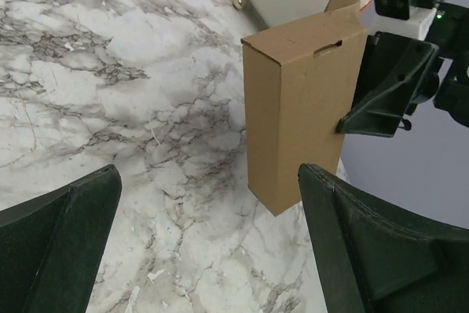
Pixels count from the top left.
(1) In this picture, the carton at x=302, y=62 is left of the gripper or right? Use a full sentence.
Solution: Aligning the TCP with the carton requires a shift to the right.
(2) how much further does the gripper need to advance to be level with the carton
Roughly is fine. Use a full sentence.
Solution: For the fingertips to be even with the carton, the arm must advance 101 mm.
